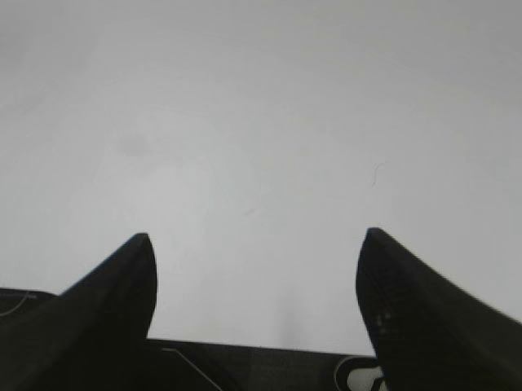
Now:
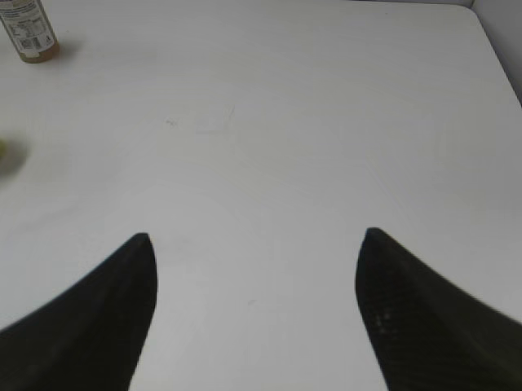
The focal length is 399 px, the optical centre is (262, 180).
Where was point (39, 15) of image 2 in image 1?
out of view
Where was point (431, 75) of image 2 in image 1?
out of view
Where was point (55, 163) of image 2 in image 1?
[0, 29]
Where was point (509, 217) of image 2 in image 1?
out of view
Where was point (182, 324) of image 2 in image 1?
[171, 230]
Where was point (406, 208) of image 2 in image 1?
[437, 92]
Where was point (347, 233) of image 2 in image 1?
[361, 125]
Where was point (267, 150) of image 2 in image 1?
[268, 11]
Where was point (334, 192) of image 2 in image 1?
[350, 71]
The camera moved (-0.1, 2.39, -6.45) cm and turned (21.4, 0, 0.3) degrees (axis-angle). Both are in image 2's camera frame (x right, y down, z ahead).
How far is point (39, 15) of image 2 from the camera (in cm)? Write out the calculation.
In image 1: out of view, so can't triangulate
Estimated depth ≈ 49.4 cm
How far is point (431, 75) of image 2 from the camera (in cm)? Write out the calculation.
In image 1: out of view, so can't triangulate
Estimated depth ≈ 50.7 cm
